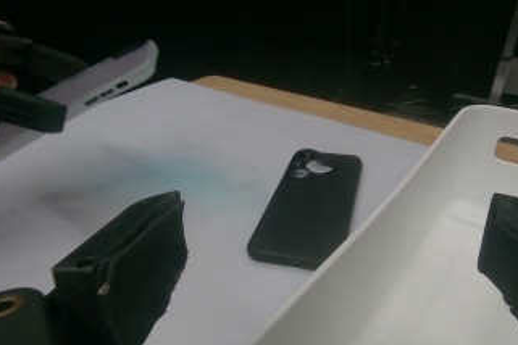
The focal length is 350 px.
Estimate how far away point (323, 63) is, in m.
1.539
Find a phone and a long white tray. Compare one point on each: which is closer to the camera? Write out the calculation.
Phone: at (305, 221), depth ≈ 30.1 cm
Long white tray: at (396, 318), depth ≈ 23.0 cm
Comparison: 23.0 < 30.1
Closer to the camera: long white tray
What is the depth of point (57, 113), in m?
0.236
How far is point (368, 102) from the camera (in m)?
1.785
